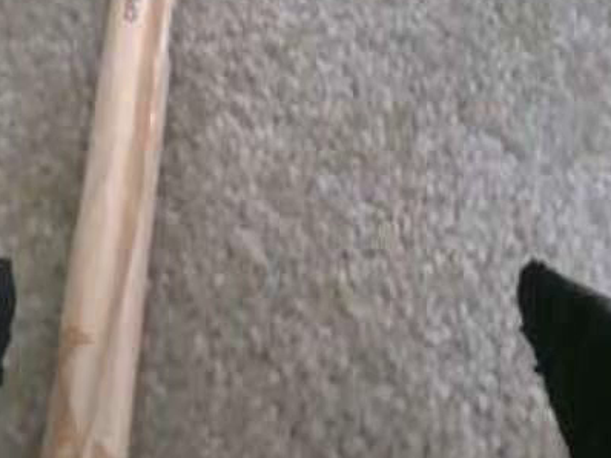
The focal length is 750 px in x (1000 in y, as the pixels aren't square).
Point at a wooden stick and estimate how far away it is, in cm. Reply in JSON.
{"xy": [85, 451], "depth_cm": 13.2}
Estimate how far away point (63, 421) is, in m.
0.134
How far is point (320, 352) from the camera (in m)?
0.163
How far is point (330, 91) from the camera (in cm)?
19.3
